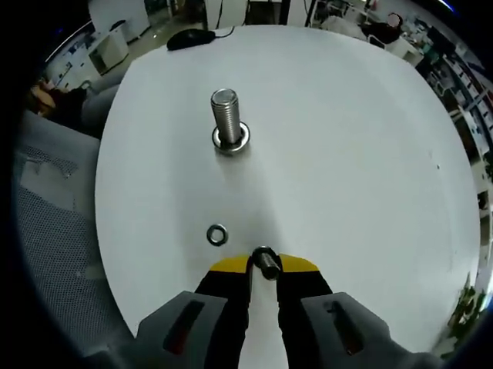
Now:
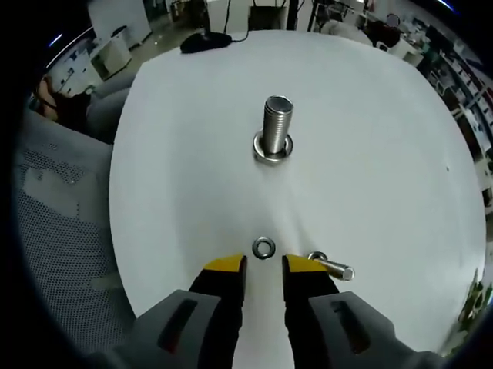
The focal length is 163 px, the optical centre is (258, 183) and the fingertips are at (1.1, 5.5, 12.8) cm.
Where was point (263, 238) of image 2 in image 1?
[216, 225]
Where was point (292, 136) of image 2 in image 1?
[249, 126]
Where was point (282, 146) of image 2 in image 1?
[238, 137]
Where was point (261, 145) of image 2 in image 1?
[219, 137]
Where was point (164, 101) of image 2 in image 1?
[147, 98]
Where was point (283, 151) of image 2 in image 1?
[240, 141]
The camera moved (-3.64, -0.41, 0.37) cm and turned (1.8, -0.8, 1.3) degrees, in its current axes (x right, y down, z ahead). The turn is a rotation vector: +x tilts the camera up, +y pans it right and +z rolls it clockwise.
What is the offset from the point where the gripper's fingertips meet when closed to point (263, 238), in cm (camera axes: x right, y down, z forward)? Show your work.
Match in image 1: (216, 225)
Lens distortion: small
With the camera's turn undone = (216, 225) rotated by (-1.8, 0.8, -1.3) degrees = (219, 231)
Parallax in x = 219 − 263 = -44 px
Pixels from centre = 219 − 258 = -39 px
Depth = (focal length × move right − pixels from centre × move ahead) / parallax = (163 × (-3.64) − (-39) × 0.37) / (-44) = (-593.32 − (-14.43)) / (-44) = -578.89 / (-44) = 13.2 cm
Right of the camera = (x − centre x) × depth / focal length = (263 − 258) × 13.2 / 163 = 0.4 cm
Down from the camera = (y − centre y) × depth / focal length = (238 − 183) × 13.2 / 163 = 4.5 cm
From the fingertips = (right, down, depth) − fingertips = (0.4, 4.5, 13.2) − (1.1, 5.5, 12.8) = (-0.7, -1.0, 0.4) cm
Is that point where the fingertips would close? yes
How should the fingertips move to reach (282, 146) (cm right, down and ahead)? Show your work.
Match in image 1: (238, 137)
Lens distortion: small
With the camera's turn undone = (238, 137) rotated by (-1.8, 0.8, -1.3) degrees = (239, 143)
Parallax in x = 239 − 282 = -43 px
Pixels from centre = 239 − 258 = -19 px
Depth = (focal length × move right − pixels from centre × move ahead) / parallax = (163 × (-3.64) − (-19) × 0.37) / (-43) = (-593.32 − (-7.03)) / (-43) = -586.29 / (-43) = 13.6 cm
Right of the camera = (x − centre x) × depth / focal length = (282 − 258) × 13.6 / 163 = 2.0 cm
Down from the camera = (y − centre y) × depth / focal length = (146 − 183) × 13.6 / 163 = -3.1 cm
From the fingertips = (right, down, depth) − fingertips = (2.0, -3.1, 13.6) − (1.1, 5.5, 12.8) = (0.9, -8.6, 0.8) cm
Is that point where the fingertips would close? no
